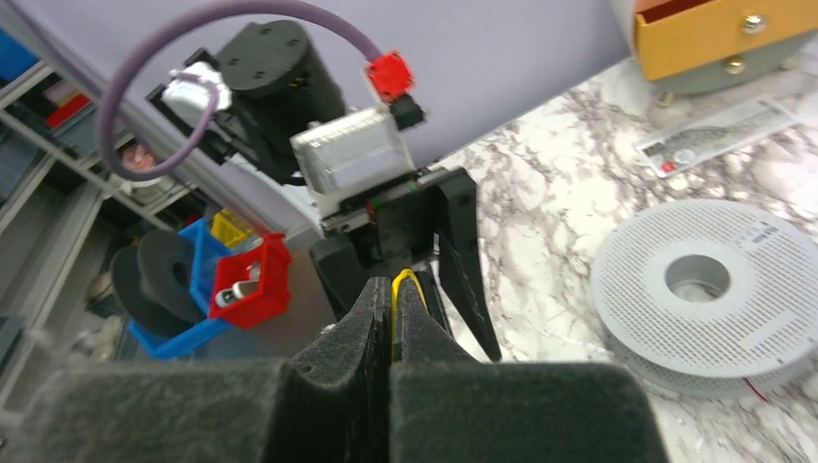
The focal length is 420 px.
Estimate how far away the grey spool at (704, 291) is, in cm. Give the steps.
Real size ≈ 20.4 cm
Edges: (704, 200), (704, 395)
Size in the image = 395 - 200 = 195 px
Distance from the camera = focal length * real size / size in the image = 420 * 20.4 / 195 = 43.9 cm
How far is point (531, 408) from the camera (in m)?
0.03
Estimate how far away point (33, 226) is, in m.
2.14
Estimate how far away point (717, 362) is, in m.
0.36
